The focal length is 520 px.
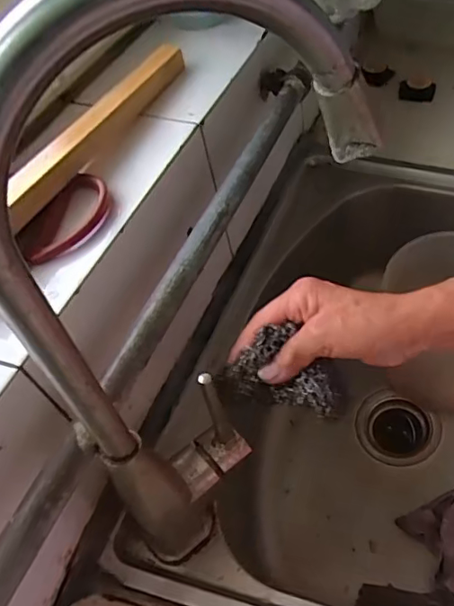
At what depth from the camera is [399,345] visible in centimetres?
34.6

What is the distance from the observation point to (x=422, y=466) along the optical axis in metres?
0.60

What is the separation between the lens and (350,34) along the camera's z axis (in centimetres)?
86.1

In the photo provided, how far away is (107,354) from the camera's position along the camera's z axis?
0.57 metres

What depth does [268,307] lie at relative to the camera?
0.39 metres

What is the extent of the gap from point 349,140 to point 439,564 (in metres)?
0.48

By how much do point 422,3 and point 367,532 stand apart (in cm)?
73.8

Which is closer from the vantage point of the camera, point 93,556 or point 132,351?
point 132,351

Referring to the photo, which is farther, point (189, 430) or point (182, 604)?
point (189, 430)

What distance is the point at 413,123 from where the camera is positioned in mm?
772

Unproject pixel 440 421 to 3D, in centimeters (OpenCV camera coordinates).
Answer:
(28.4, 15.9, 63.9)

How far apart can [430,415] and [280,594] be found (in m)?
0.36

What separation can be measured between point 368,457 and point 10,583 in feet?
1.46

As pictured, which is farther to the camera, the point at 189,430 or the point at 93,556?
the point at 189,430

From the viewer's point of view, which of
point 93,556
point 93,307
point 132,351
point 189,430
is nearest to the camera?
point 132,351

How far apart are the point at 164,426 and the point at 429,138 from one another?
0.59 meters

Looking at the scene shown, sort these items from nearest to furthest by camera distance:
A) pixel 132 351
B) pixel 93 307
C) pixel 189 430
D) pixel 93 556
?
1. pixel 132 351
2. pixel 93 556
3. pixel 189 430
4. pixel 93 307

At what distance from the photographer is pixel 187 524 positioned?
392 mm

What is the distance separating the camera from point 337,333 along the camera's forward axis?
0.34 meters

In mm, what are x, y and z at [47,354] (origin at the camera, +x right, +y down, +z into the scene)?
(-74, 25, 246)

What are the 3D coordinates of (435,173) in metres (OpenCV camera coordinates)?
(0.265, -0.160, 0.634)

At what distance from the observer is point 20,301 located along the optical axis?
0.22 metres

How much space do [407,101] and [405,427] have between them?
473 mm
